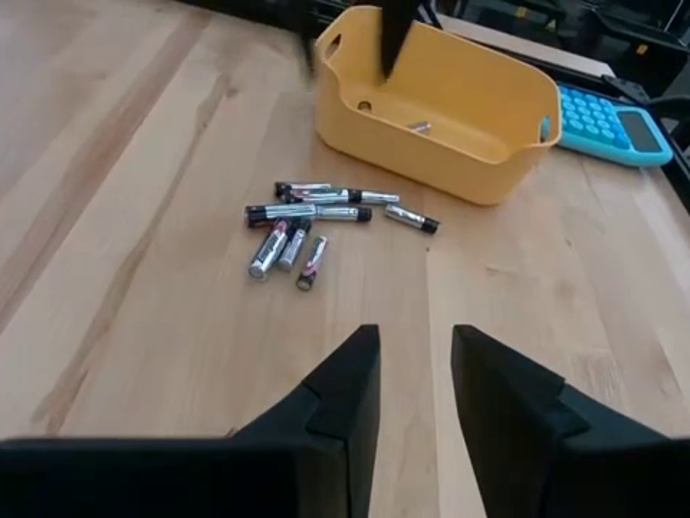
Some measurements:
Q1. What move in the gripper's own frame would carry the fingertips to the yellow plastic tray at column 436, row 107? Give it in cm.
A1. The move is 5.5cm to the right, 3.5cm up and 42.1cm forward.

